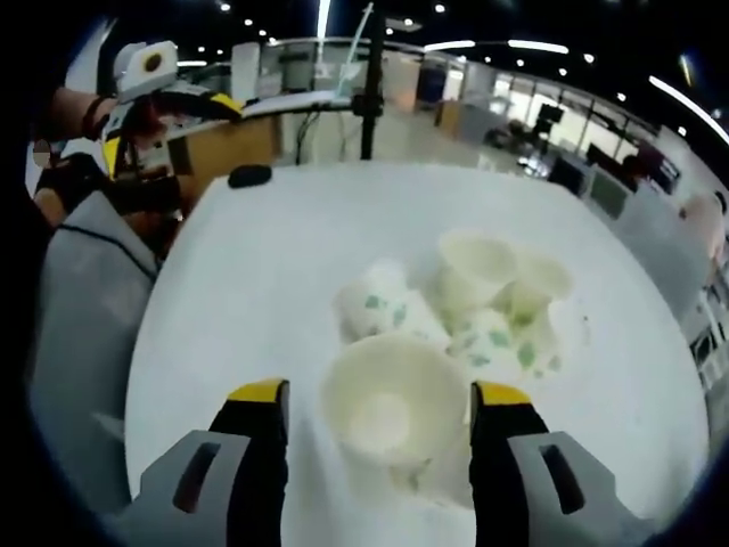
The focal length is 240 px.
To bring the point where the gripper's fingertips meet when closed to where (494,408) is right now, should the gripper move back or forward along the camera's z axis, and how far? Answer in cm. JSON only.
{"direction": "back", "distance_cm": 4.8}

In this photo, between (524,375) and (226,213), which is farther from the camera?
(226,213)

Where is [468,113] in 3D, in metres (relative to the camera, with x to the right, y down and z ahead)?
(1.827, -3.259, 3.728)

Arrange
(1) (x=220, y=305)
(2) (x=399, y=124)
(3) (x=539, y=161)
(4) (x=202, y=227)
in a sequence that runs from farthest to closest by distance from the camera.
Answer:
(2) (x=399, y=124)
(3) (x=539, y=161)
(4) (x=202, y=227)
(1) (x=220, y=305)

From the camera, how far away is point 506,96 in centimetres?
348.2

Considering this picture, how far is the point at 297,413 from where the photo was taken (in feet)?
0.538

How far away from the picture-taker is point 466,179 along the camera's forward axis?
53.6 centimetres

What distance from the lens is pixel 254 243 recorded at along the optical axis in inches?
11.72

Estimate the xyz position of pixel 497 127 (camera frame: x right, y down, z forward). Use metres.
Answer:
(2.450, -3.063, 3.763)

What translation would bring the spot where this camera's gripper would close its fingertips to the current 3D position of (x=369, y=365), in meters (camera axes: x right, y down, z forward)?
(-0.015, -0.007, 0.002)

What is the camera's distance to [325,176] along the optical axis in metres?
0.461

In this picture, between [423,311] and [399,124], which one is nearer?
[423,311]

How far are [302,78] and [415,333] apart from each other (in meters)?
5.963

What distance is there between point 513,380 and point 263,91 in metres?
5.859

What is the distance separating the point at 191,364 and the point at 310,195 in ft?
1.068

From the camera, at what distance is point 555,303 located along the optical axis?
15.8 cm

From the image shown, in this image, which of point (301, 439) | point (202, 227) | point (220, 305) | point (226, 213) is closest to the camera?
point (301, 439)

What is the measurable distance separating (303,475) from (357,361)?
0.359 feet

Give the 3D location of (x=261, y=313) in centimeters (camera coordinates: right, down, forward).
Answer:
(-11.6, 3.7, 22.4)

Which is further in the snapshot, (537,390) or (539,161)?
(539,161)

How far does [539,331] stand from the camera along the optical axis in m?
0.158

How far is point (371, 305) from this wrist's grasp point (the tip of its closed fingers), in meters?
0.062

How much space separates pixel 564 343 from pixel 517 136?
538.6 centimetres

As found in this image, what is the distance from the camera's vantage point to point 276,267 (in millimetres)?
271

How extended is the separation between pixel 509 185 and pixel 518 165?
4230 millimetres

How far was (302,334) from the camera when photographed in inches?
8.49

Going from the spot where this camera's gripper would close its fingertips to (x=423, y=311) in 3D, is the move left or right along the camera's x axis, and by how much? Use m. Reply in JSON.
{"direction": "right", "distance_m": 0.024}
